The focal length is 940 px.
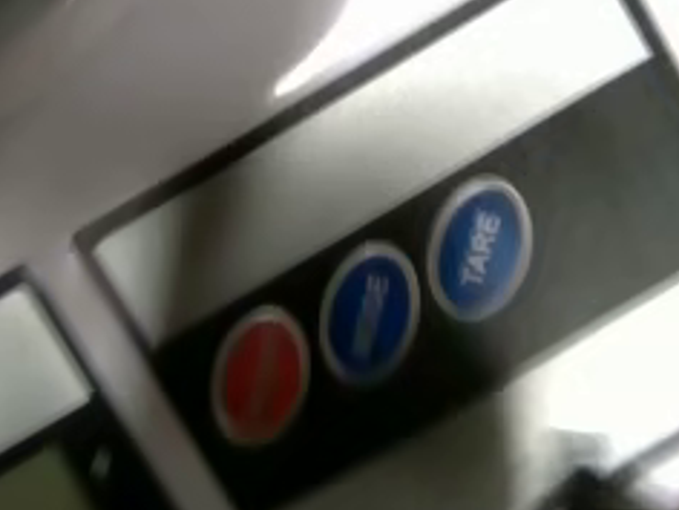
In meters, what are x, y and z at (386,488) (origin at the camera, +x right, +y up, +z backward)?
(0.005, -0.027, -0.112)

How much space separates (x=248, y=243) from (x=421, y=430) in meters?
0.029

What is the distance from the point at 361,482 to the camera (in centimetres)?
11.2

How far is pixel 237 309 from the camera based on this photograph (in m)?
0.107

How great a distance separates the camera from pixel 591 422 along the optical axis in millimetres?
113

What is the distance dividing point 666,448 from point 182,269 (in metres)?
0.059

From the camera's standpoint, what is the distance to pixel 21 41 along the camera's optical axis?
0.097 m

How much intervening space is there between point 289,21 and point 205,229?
0.025m

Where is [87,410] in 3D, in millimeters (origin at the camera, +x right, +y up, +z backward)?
(-29, -18, -107)

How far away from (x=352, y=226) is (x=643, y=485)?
45 mm

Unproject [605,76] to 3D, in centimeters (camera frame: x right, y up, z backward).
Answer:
(2.9, 2.0, -10.7)

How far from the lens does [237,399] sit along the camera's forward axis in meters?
0.109

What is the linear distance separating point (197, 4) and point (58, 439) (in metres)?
0.052

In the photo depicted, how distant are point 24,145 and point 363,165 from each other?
0.038 meters

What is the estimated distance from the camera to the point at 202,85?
0.338 ft

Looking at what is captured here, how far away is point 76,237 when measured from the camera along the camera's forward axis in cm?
10.4

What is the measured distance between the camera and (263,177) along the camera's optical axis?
0.105m

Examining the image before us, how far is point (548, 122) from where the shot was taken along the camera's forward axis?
0.107m
